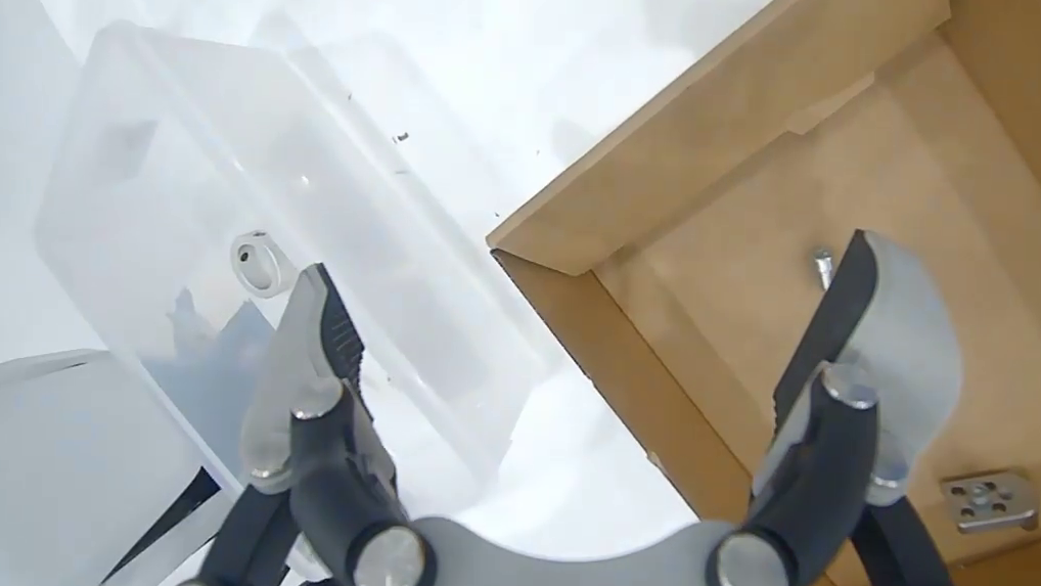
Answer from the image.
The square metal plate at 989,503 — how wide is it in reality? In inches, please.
1.1 inches
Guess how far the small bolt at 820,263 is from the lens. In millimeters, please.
243 millimeters
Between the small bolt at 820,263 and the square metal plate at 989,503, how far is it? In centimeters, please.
15.2 centimeters
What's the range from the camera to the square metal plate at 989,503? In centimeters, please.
24.0 centimeters
